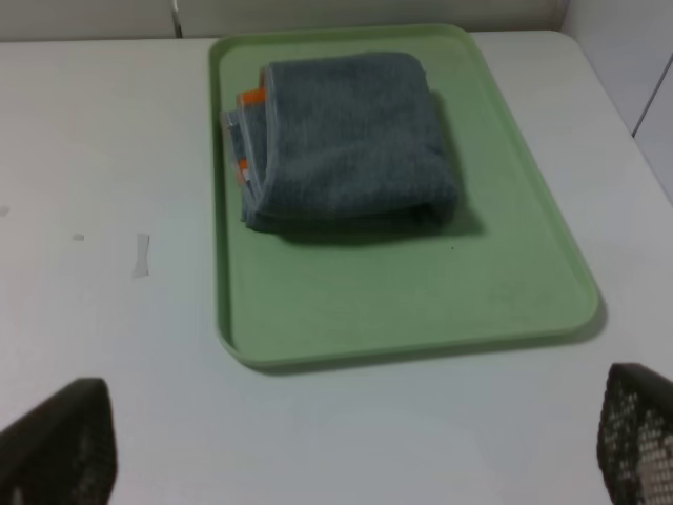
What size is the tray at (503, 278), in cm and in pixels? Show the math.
Physical size ~ 26.1 cm
Edges: (214, 205), (539, 172)
Size in pixels = sqrt((539 - 214)**2 + (205 - 172)**2) = 327 px
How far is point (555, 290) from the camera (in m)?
0.46
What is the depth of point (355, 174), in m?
0.47
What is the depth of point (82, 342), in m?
0.42
